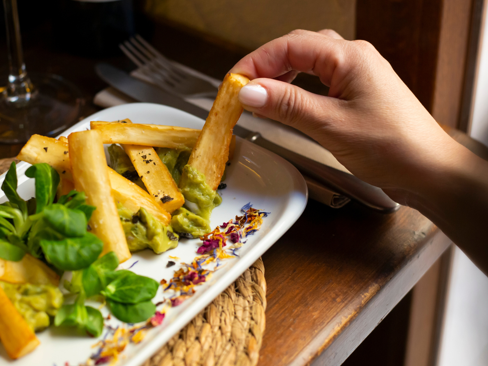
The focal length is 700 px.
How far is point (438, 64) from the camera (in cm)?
54.3
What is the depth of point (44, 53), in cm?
65.7
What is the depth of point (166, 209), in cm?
40.4
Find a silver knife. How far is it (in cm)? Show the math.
Position in the image: (254, 137)
Endpoints: (97, 67), (397, 208)
Apparent span = sqrt((397 - 97)^2 + (208 - 67)^2) = 331 px
Real span: about 21.4 cm
Depth = focal length * real span / apparent span = 700 * 21.4 / 331 = 45.3 cm
